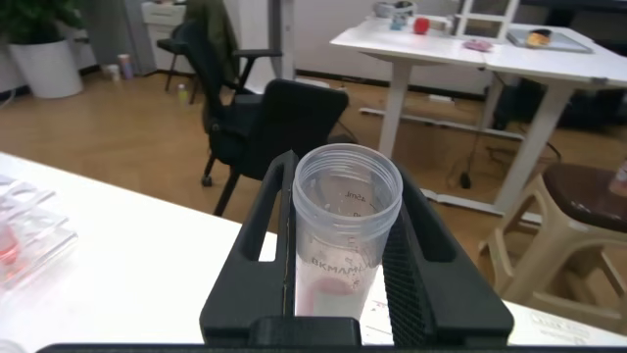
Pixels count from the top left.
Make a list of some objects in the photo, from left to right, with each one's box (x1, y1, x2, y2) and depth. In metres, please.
green potted plant: [0, 0, 82, 98], 2.246 m
white desk: [0, 153, 627, 353], 0.357 m
clear plastic tray: [0, 175, 77, 289], 0.347 m
white plant pot: [10, 40, 83, 98], 2.363 m
white drawer cabinet: [142, 2, 194, 74], 2.771 m
black office chair: [175, 21, 348, 216], 0.941 m
small plastic bottle: [177, 83, 189, 106], 2.252 m
white desk: [331, 19, 627, 215], 1.079 m
red apple: [413, 18, 430, 34], 1.510 m
beige plastic stool: [480, 164, 627, 332], 0.873 m
gray tray: [507, 29, 593, 54], 1.448 m

